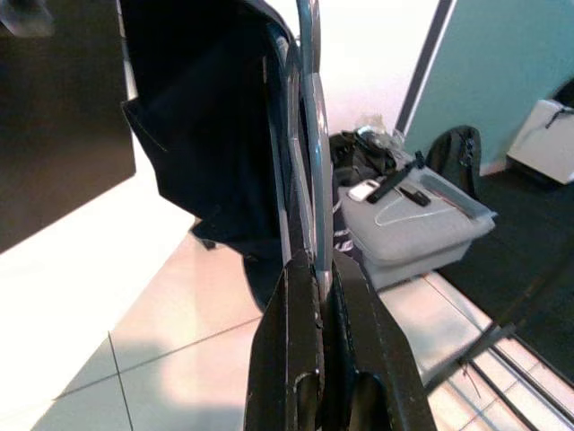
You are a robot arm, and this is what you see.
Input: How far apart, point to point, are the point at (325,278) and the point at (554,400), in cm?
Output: Roughly 127.6 cm in a straight line.
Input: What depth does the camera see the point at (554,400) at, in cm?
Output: I'd estimate 100.1 cm.
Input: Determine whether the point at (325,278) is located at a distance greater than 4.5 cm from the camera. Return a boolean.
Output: true
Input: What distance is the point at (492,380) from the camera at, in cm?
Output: Its depth is about 101.4 cm.
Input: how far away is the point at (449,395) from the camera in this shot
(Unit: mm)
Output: Depth: 982 mm.
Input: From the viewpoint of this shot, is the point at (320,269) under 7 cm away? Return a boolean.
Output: false
